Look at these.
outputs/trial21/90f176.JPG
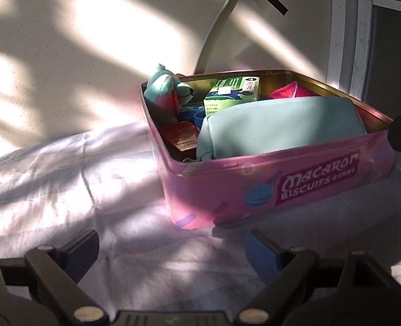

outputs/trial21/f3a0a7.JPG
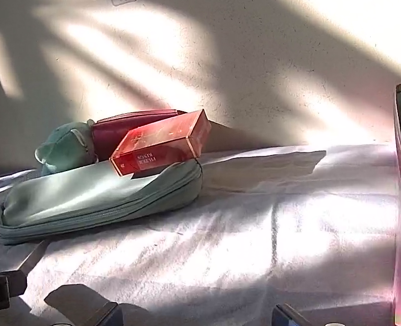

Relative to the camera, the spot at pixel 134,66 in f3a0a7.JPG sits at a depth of 44 centimetres.
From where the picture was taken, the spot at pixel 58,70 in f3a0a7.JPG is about 47 centimetres away.
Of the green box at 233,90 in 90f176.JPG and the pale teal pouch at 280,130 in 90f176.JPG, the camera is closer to the pale teal pouch.
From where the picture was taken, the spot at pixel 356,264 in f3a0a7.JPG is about 21 centimetres away.
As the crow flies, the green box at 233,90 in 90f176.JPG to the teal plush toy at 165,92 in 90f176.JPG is 11 centimetres.
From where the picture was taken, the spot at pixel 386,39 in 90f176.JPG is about 49 centimetres away.
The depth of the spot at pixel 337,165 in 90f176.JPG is 26 centimetres.
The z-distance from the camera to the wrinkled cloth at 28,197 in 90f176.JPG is 29 centimetres.
